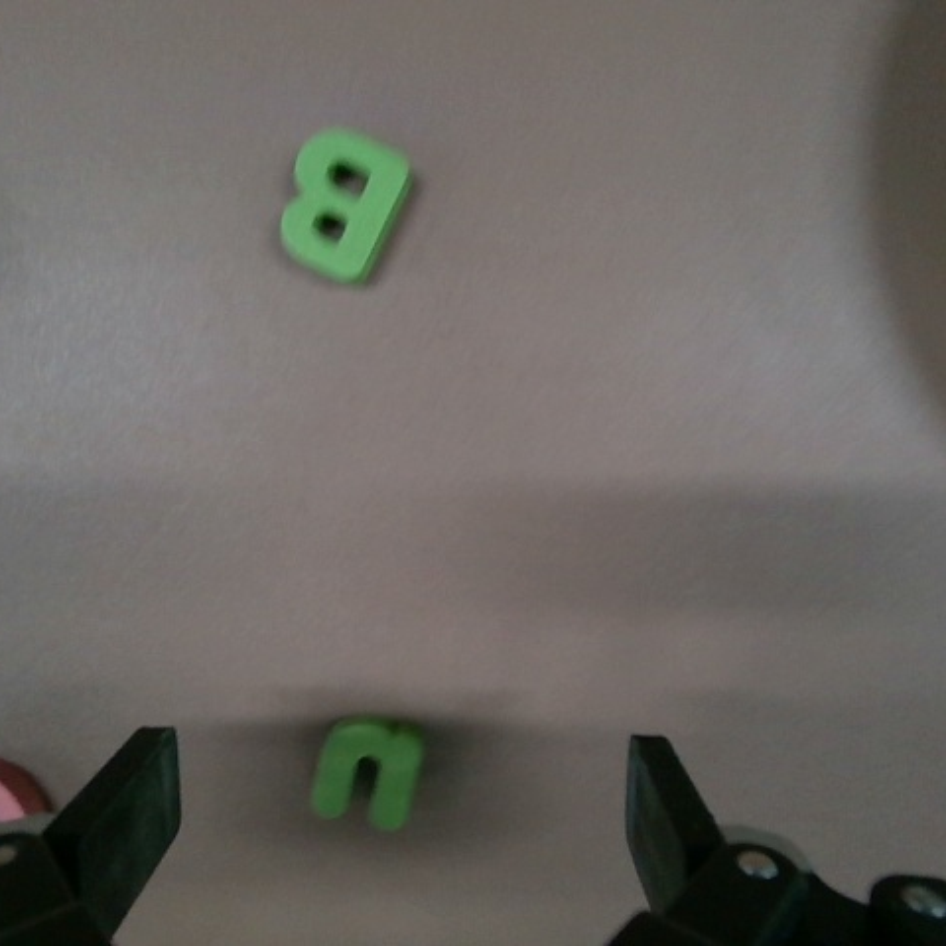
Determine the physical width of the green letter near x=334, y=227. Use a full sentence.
The real-world width of the green letter near x=334, y=227 is close to 2.4cm.
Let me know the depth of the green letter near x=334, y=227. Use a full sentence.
Along the camera's viewing axis, the green letter near x=334, y=227 is 18.3cm out.
